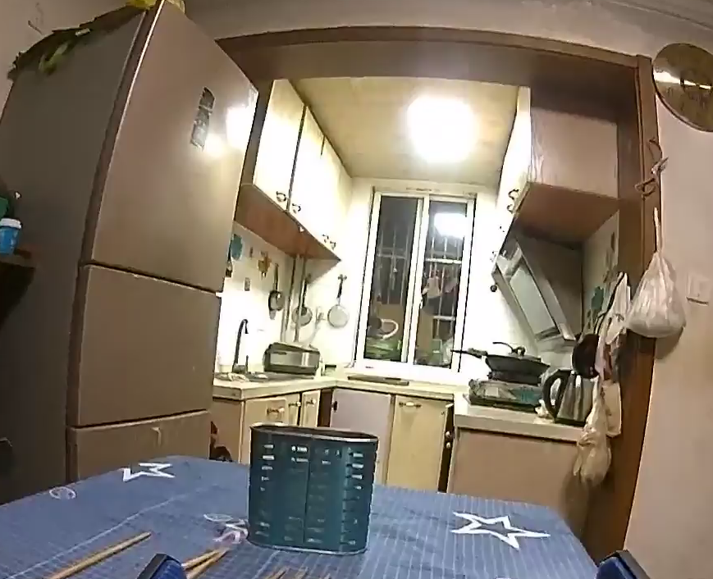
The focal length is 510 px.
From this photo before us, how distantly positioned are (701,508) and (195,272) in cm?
168.7

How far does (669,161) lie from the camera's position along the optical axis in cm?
140.6

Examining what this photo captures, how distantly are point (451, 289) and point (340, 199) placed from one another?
106.5 centimetres

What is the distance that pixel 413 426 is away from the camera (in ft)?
10.05

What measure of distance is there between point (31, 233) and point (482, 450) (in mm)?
1538

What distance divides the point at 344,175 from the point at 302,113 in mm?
973

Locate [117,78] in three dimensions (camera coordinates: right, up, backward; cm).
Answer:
(-56.7, 54.0, -105.4)

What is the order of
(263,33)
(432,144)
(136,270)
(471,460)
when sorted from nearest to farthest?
(136,270), (471,460), (263,33), (432,144)

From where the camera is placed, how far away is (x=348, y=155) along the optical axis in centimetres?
344.5

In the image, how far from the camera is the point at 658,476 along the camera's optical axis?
1258 millimetres

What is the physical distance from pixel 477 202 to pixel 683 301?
250.5cm

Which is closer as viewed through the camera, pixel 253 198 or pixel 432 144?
pixel 253 198

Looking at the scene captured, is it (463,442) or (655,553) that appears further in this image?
(463,442)

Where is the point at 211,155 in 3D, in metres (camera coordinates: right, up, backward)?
(-0.407, 0.395, -1.371)

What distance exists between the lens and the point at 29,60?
1210 millimetres

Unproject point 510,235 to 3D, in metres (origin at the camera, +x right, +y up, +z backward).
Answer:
(0.734, 0.280, -2.375)

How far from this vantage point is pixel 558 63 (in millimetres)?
1584

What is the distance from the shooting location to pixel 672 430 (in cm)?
127.4

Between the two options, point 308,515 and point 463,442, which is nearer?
point 308,515

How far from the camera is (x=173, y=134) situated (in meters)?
1.19

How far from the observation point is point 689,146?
140.2 centimetres

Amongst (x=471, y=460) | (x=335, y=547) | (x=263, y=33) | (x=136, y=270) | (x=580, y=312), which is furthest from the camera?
(x=580, y=312)

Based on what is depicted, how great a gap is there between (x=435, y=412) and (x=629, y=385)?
5.828ft
